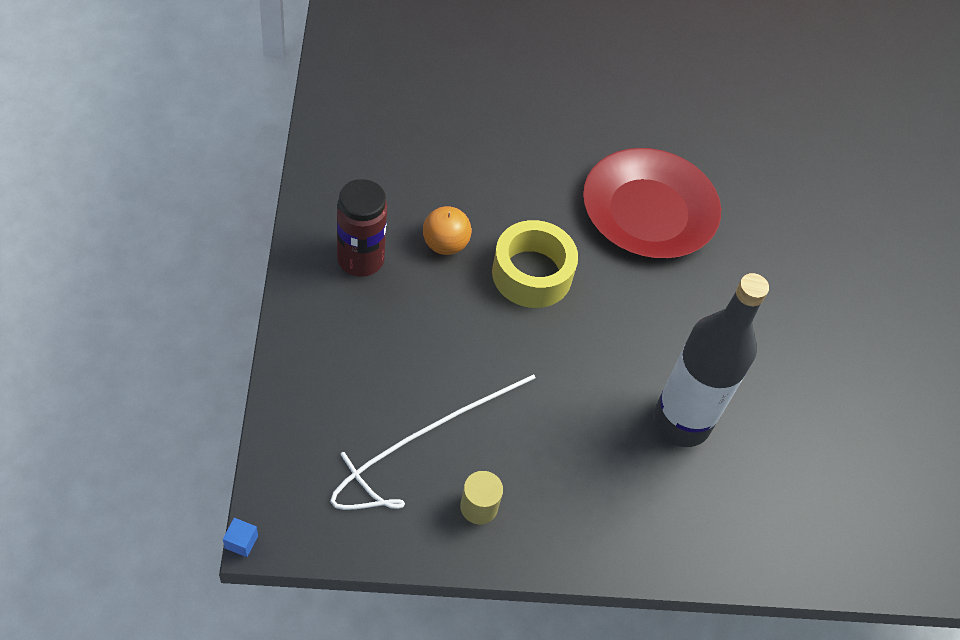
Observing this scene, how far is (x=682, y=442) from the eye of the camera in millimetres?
1412

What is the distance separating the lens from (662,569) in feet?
4.370

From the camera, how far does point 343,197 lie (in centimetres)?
140.7

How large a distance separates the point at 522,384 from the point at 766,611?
395mm

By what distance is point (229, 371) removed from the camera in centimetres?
212.9

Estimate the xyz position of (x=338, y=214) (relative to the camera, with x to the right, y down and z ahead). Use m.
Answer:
(-0.175, -0.131, 1.422)

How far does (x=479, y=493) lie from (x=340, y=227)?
1.252ft

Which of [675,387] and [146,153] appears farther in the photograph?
[146,153]

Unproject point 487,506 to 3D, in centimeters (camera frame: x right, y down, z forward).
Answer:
(0.8, 21.1, 129.6)

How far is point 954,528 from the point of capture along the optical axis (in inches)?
55.08

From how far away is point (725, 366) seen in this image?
49.67 inches

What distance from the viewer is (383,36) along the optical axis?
68.96 inches

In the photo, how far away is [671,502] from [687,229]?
415mm

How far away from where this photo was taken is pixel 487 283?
5.001 ft

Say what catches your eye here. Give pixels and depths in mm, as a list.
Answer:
- plate (652,203): 1622 mm
- jar (361,227): 1413 mm

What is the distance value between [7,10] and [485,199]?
5.005ft

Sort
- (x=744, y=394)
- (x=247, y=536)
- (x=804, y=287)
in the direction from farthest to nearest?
(x=804, y=287) → (x=744, y=394) → (x=247, y=536)

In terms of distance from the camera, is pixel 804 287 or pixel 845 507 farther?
pixel 804 287
